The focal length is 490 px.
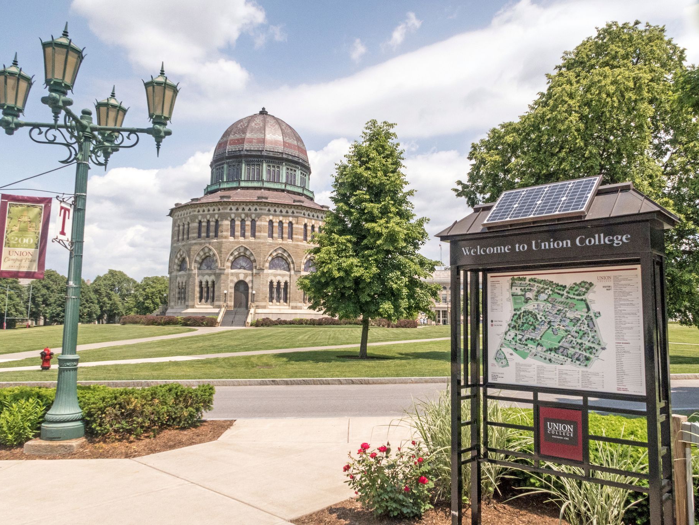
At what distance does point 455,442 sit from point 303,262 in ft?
198

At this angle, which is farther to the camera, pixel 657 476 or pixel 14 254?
pixel 14 254

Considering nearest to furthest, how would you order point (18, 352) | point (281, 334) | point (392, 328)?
point (18, 352) → point (281, 334) → point (392, 328)

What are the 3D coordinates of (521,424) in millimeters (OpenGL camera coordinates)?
(2255, -2125, -6443)

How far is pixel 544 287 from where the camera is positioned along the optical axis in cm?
508

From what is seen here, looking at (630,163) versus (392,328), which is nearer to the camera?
(630,163)

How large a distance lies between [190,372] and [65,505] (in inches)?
528

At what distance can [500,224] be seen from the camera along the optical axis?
5.08m

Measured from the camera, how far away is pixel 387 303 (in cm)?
2279

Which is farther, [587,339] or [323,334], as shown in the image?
[323,334]

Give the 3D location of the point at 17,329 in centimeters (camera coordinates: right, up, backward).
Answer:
(-4379, -885, -6430)

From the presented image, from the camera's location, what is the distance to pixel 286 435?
362 inches

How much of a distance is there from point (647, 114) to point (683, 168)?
129 inches

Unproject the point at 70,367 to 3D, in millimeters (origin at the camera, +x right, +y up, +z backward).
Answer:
(-4856, -1828, -8486)

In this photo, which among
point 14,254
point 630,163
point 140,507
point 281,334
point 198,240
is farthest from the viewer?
point 198,240

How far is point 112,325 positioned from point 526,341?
216 ft

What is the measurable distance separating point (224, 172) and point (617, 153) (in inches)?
2262

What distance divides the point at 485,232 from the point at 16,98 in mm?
8760

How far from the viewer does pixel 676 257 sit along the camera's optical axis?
18.7 meters

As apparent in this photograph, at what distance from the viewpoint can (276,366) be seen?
68.2 feet

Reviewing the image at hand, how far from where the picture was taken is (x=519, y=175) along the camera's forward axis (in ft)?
70.2

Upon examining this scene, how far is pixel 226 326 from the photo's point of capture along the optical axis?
55.8 meters

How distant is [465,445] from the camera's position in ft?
19.8
